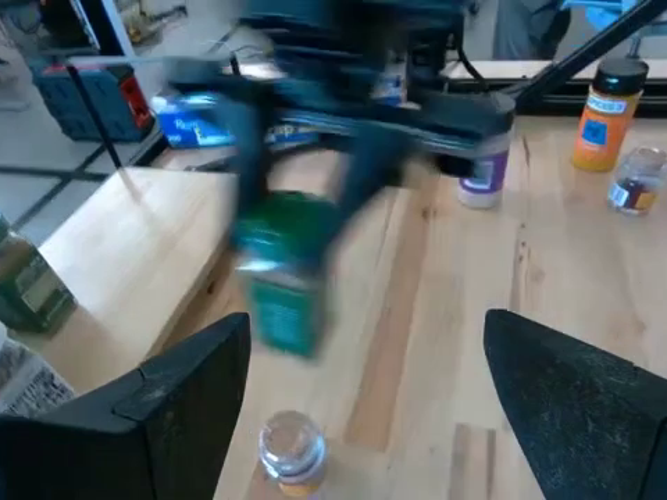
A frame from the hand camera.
Depth order question: does point (655, 177) come after point (284, 427) going away from the camera? Reply YES or NO. Answer: YES.
Can you tell how far point (131, 124) is from the camera, in centimeters? Reply in plain English. Answer: Looks like 233.8 centimeters.
what's the real distance point (413, 370) to point (131, 124)
I need it in centimeters. Reply in plain English. Answer: I get 240.2 centimeters.
Give me the depth of point (664, 261). I need it in centimeters. Reply in plain English. Answer: I'd estimate 40.9 centimeters.
For this image, determine the depth of point (59, 197). I need it in centimeters. Reply in plain English. Answer: Maybe 210.1 centimeters.
